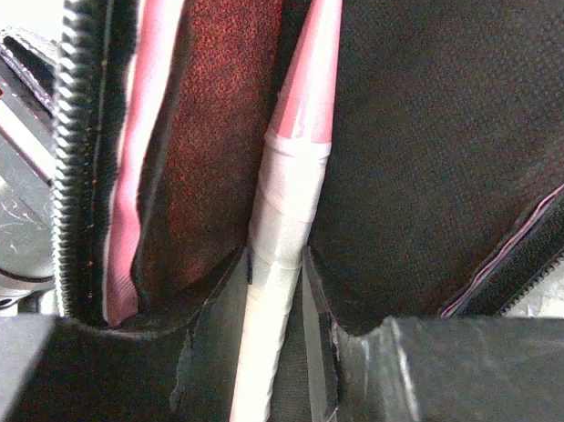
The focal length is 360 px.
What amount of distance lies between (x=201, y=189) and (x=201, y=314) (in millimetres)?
44

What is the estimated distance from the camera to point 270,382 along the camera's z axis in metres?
0.18

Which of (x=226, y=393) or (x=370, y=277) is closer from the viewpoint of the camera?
(x=226, y=393)

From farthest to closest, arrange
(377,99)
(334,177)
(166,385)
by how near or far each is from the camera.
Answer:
(334,177) → (377,99) → (166,385)

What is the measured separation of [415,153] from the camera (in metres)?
0.11

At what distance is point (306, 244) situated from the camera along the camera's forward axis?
0.480ft

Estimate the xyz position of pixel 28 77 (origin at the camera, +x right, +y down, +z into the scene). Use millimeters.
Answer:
(-87, -46, 123)

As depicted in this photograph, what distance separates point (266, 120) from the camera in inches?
5.14

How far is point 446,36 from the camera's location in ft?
0.31

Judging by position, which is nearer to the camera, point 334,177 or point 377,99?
point 377,99

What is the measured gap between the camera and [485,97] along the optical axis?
0.10 m

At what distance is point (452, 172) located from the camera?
0.348 feet

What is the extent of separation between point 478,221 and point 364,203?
3.9cm

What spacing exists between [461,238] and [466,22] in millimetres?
60

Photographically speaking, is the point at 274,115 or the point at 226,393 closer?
the point at 226,393

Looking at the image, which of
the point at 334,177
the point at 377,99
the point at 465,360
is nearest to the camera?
the point at 465,360

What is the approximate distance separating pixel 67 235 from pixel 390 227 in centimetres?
9.7

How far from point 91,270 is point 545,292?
0.11 metres

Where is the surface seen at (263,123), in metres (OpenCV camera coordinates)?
(-0.007, -0.032, 0.129)

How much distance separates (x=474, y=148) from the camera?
100 millimetres

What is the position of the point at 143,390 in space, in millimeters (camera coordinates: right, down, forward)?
(-20, 26, 51)

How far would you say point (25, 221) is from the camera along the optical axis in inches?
5.27

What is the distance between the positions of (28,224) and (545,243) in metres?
0.17
